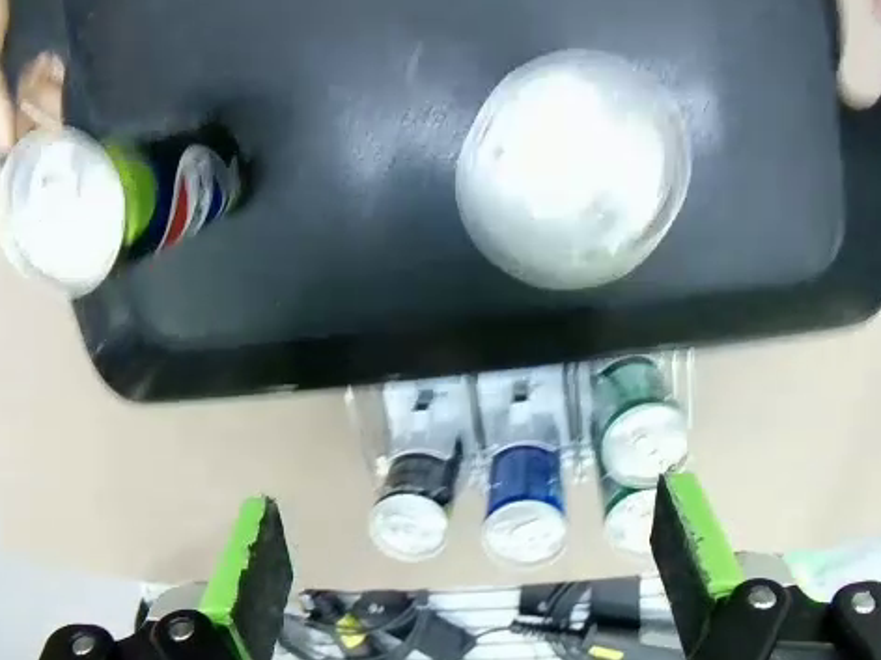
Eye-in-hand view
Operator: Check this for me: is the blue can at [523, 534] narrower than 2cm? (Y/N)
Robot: N
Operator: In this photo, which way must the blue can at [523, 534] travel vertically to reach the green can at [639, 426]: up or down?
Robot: up
